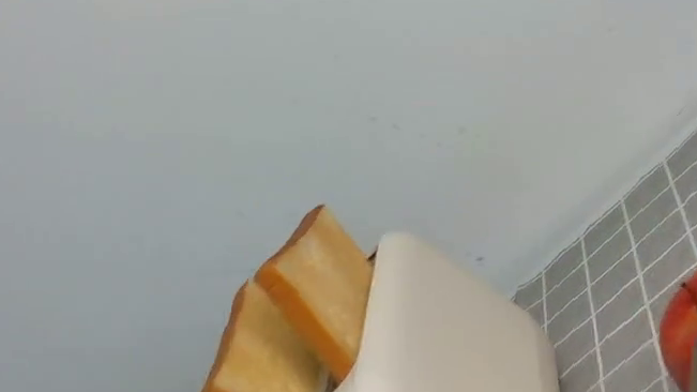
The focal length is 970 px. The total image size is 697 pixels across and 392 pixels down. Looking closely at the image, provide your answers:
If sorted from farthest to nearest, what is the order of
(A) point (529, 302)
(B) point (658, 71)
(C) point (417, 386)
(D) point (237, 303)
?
(A) point (529, 302) → (B) point (658, 71) → (D) point (237, 303) → (C) point (417, 386)

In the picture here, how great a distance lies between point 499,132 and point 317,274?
0.263 meters

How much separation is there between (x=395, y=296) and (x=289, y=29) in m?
0.260

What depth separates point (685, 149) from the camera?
29.15 inches

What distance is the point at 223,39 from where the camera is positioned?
2.430 ft

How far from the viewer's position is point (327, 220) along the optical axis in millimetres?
603

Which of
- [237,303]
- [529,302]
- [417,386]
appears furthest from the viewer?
[529,302]

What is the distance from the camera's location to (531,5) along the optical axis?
70.8 cm

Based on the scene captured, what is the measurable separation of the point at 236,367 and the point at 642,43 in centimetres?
39.0

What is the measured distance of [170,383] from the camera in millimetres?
898

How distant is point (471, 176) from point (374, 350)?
303 mm

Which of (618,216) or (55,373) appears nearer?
(618,216)

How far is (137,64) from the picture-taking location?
754 mm

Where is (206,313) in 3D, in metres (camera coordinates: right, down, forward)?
(-0.122, 0.101, 0.859)

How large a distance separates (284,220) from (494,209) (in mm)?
174

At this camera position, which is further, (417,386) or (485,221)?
(485,221)

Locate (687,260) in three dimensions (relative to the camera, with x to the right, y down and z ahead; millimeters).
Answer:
(228, 44, 637)

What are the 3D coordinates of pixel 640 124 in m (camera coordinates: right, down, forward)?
(0.229, -0.056, 0.744)

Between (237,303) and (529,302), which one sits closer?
(237,303)

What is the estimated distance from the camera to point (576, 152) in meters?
0.763

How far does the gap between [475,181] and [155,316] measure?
302 millimetres

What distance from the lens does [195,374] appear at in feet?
2.925

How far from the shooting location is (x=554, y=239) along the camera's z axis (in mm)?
797
